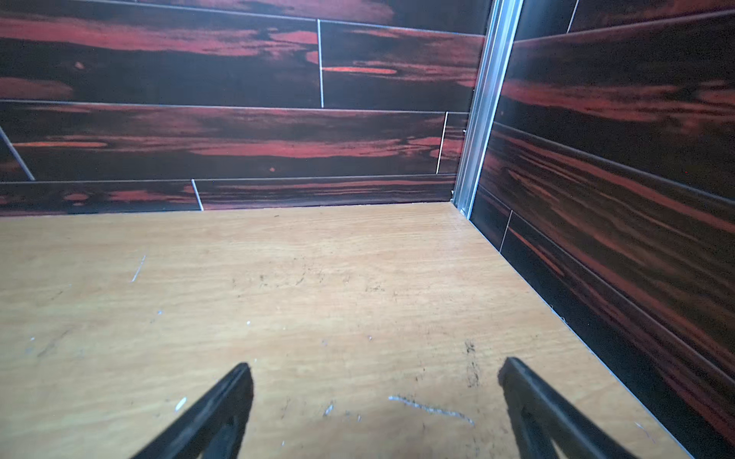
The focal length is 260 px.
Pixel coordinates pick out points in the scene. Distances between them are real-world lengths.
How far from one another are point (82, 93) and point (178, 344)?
1.272 ft

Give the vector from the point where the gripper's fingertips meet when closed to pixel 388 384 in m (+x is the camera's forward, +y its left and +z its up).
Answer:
(0.119, -0.011, -0.070)

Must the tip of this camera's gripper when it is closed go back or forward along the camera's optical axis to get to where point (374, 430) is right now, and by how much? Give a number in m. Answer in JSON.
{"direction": "forward", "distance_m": 0.091}

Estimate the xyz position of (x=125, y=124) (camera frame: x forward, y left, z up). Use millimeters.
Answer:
(394, 373, 149)

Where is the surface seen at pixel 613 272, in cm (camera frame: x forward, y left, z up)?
(28.0, -26.7, -4.4)

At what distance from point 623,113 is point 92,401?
1.720 ft

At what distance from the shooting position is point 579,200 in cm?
31.5

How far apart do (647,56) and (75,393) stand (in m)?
0.553

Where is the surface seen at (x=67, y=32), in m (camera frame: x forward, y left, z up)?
(0.332, 0.390, 0.236)

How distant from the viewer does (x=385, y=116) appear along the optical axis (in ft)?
1.519

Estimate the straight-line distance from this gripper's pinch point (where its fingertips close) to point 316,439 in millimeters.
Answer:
128

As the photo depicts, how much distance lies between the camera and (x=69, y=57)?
0.345 meters

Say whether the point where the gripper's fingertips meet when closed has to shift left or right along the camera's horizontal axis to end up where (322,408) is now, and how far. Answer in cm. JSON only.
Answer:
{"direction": "left", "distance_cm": 4.0}

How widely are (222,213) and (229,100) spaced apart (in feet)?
0.562

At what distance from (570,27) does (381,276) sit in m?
0.364

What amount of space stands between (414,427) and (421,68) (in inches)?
18.29

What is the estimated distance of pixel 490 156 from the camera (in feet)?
1.559

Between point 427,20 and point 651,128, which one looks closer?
point 651,128

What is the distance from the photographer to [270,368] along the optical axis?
0.219 meters

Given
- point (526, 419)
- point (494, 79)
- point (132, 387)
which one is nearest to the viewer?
point (526, 419)

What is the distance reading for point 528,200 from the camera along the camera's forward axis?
0.395m

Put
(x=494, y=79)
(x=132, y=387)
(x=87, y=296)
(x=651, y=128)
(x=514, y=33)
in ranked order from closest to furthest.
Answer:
1. (x=132, y=387)
2. (x=651, y=128)
3. (x=87, y=296)
4. (x=514, y=33)
5. (x=494, y=79)

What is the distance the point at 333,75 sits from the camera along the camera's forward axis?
1.364 feet

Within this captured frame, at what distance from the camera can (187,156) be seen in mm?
432

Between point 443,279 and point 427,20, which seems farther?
point 427,20

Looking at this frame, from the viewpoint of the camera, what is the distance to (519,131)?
0.403m
